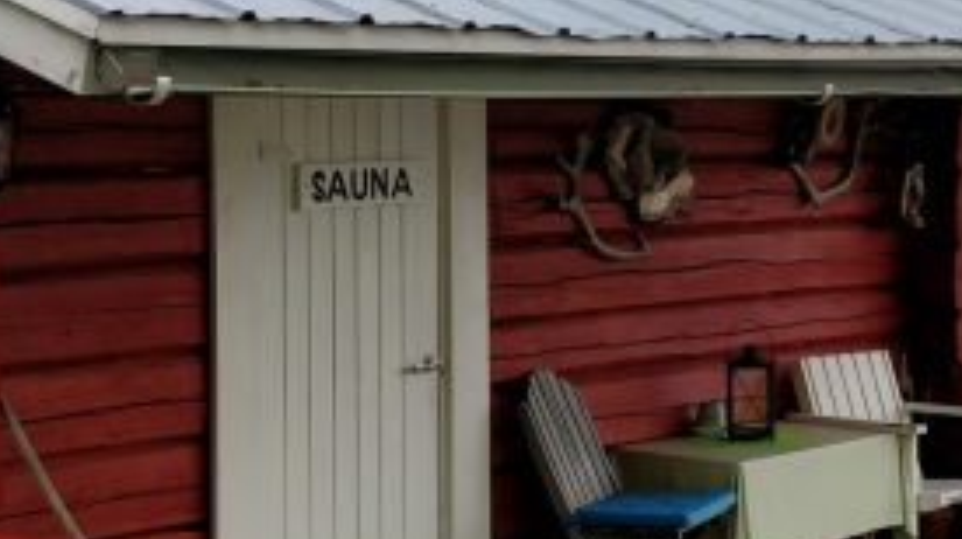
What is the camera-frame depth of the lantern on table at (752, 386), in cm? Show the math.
Edge pixels: (749, 344), (749, 440)
Real size across the line of sight ≈ 34.6 cm
Size in pixels = 440 - 344 = 96 px
Focal length ≈ 2240 px
Depth = focal length * real size / size in pixels = 2240 * 34.6 / 96 = 807.3 cm
